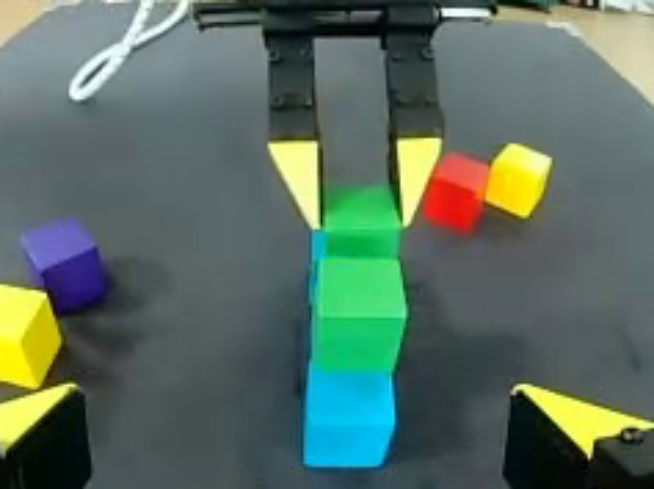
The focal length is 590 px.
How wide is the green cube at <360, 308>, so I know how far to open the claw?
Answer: 2.9 cm
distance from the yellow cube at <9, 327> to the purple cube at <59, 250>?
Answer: 5.1 cm
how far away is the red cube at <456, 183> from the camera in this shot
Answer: 32.1 cm
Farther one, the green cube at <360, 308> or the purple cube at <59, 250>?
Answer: the purple cube
